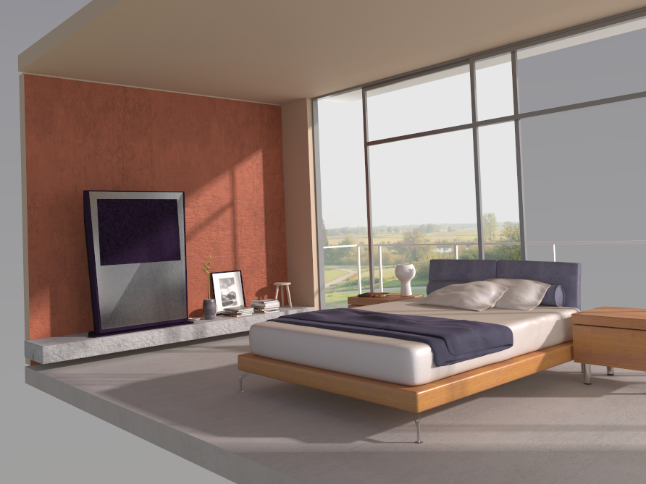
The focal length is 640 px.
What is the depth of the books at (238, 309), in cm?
823.6
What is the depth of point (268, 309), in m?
8.46
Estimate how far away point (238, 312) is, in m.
8.22
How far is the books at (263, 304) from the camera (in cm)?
848.7
